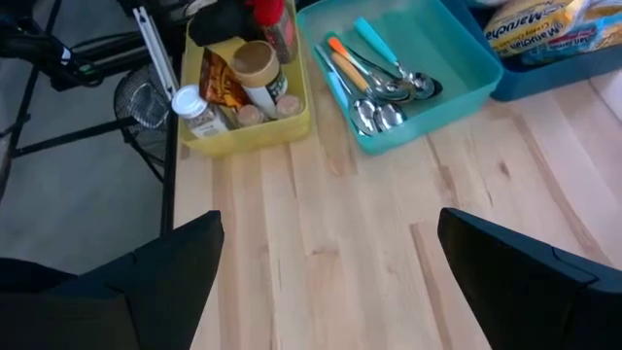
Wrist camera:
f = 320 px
Compute the depth of the tan-lidded container at <255, 64> in camera coordinates. [centimetres] No need to be exact. Answer in JSON.
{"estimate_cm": 39}
Give me the depth of the surface at <366, 204>. [centimetres] No need to be exact. Answer in JSON.
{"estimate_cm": 40}
how far is it the tan-lidded container at <255, 64> to the brown packet at <223, 87>
[centimetres] No need to be exact. Answer in JSON.
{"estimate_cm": 6}
How far into the scene is the surface at <239, 69>, counting from the camera (centimetres)? No need to be exact. Answer in JSON.
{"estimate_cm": 39}
I want to know how far the brown packet at <223, 87> is from the camera. [centimetres] No need to be exact. Answer in JSON.
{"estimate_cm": 43}
Does the surface at <83, 192> or the surface at <158, 95> sit farther from the camera? Answer in JSON.
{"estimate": "surface at <83, 192>"}
If I'm looking through this camera, how far away is the surface at <446, 282> (centimetres)? No need to be exact. Answer in JSON.
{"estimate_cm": 35}
